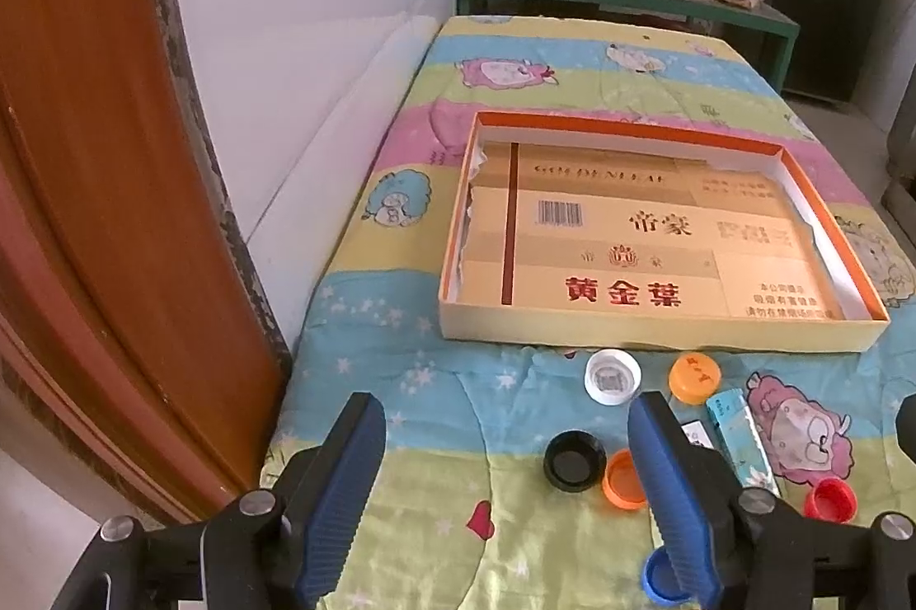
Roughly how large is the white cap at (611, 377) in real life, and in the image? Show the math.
Real size ≈ 3.2 cm
Edge pixels: (584, 377), (641, 377)
Apparent size = 641 - 584 = 57 px
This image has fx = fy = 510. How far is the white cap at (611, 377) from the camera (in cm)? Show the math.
Depth = focal length * real size / apparent size = 510 * 3.2 / 57 = 28.6 cm
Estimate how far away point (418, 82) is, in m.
0.559
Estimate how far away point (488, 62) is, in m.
0.608
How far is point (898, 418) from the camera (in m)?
0.105
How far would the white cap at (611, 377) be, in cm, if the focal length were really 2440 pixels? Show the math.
Depth = focal length * real size / apparent size = 2440 * 3.2 / 57 = 137.0 cm
